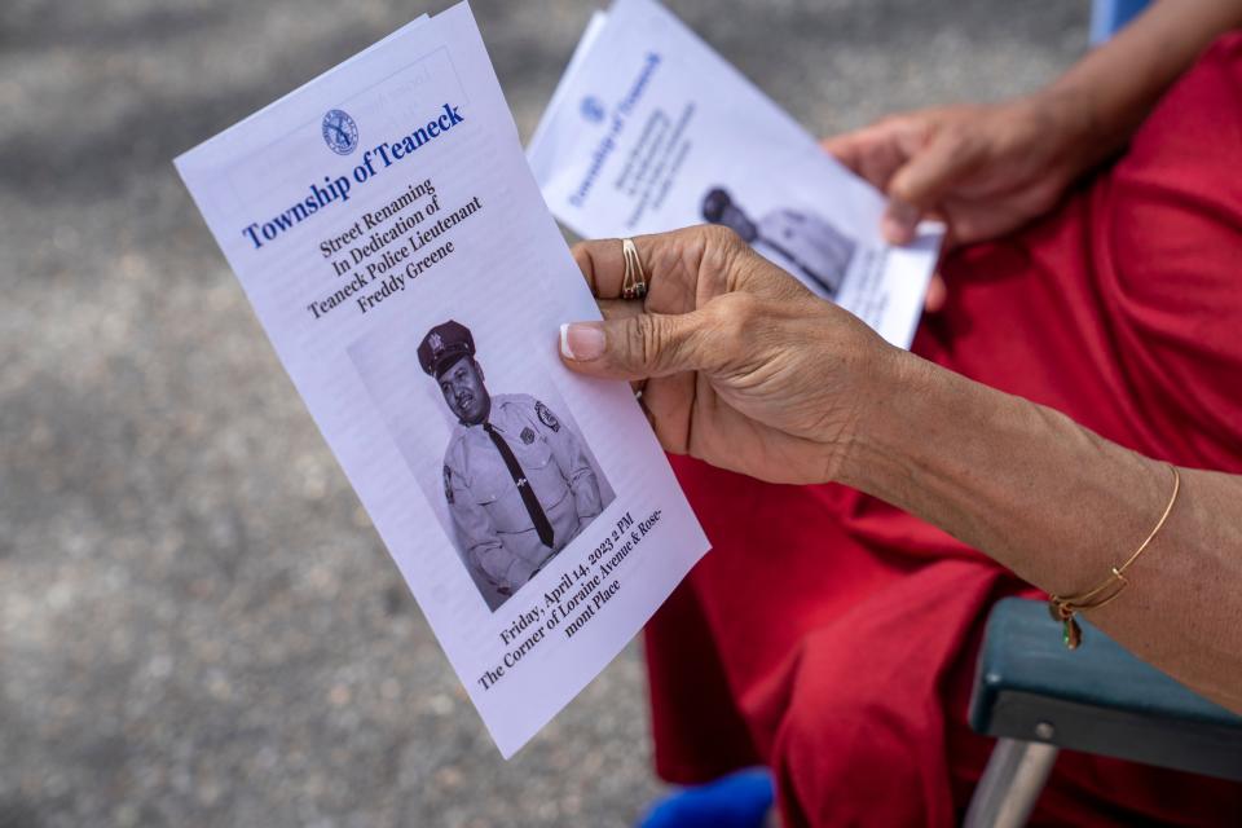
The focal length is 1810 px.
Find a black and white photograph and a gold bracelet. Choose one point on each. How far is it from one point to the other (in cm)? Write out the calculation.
Black and white photograph: at (484, 446), depth ≈ 56.1 cm
Gold bracelet: at (1108, 586), depth ≈ 58.8 cm
Offset across the image ≈ 20.5 cm
Depth offset = 58.8 − 56.1 = 2.7 cm
Straight-line distance = √(offset across the image² + depth offset²) = √(20.5² + 2.7²) = 20.7 cm
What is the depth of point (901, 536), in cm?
68.3
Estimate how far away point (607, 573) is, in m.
0.592
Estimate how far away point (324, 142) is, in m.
0.517
